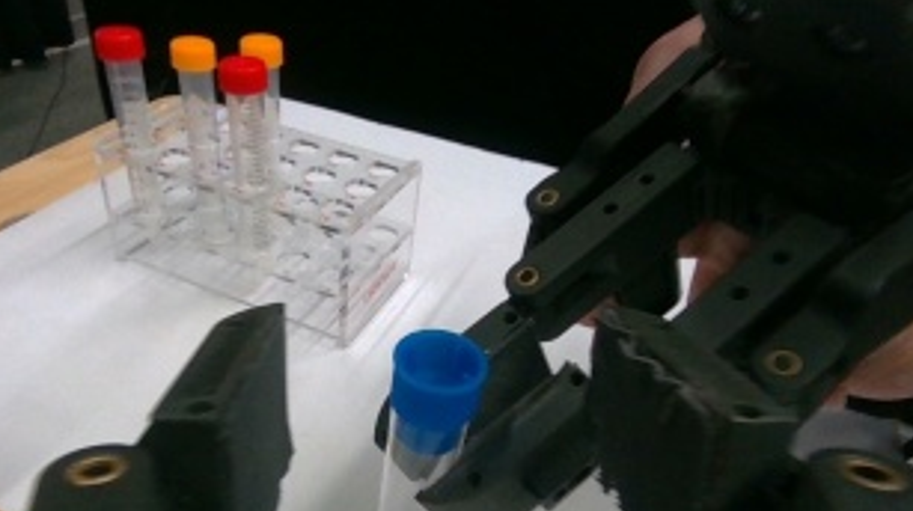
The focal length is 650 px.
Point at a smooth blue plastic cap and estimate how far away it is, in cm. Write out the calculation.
Position in the image: (438, 357)
Edges: (435, 432), (442, 331)
Size in the image = √((442 - 435)² + (432 - 331)²) = 101 px
Physical size ≈ 1.9 cm
Distance = focal length · physical size / size in the image = 650 · 1.9 / 101 = 12.2 cm
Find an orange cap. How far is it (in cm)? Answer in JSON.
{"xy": [194, 57], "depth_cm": 31.4}
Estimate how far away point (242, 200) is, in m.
0.313
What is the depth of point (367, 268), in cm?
32.8
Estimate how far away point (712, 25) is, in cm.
14.0
